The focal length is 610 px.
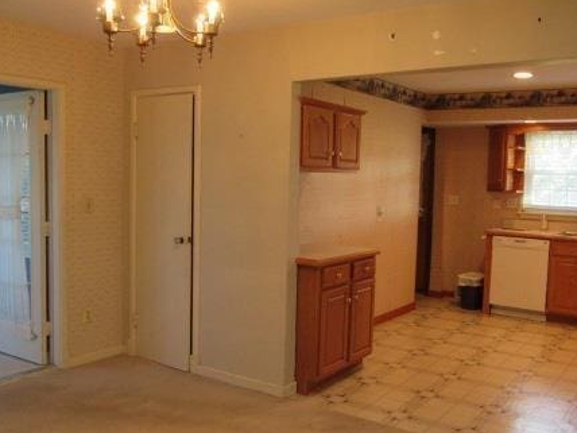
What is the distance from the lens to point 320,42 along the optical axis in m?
3.79

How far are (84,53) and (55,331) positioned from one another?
6.75 ft

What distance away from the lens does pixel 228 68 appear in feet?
13.8

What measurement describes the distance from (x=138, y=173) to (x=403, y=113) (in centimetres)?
289

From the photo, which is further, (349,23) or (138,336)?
(138,336)

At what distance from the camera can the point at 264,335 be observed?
4.11 metres

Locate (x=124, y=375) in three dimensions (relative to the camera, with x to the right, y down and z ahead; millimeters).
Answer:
(-1169, 1138, 4403)

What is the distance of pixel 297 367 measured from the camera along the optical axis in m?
4.10

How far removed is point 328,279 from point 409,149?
2821 mm

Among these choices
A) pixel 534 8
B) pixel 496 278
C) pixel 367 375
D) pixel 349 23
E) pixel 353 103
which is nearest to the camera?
pixel 534 8

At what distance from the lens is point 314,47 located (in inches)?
150

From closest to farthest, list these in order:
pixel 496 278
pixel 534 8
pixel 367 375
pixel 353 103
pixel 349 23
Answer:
pixel 534 8
pixel 349 23
pixel 367 375
pixel 353 103
pixel 496 278

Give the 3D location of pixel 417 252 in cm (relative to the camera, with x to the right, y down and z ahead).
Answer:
(156, 44, 734)

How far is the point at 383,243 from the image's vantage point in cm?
604

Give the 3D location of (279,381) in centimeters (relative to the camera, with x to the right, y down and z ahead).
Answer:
(-6, 109, 405)

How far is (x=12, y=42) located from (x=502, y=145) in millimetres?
4975

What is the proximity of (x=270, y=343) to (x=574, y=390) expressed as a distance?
219cm

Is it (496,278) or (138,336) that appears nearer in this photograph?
(138,336)

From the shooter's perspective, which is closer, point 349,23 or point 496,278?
point 349,23

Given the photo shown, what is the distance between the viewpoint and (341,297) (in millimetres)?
4226

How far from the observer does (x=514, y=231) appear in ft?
21.2

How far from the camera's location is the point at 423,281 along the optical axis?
7.52 meters

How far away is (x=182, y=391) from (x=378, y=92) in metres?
3.28
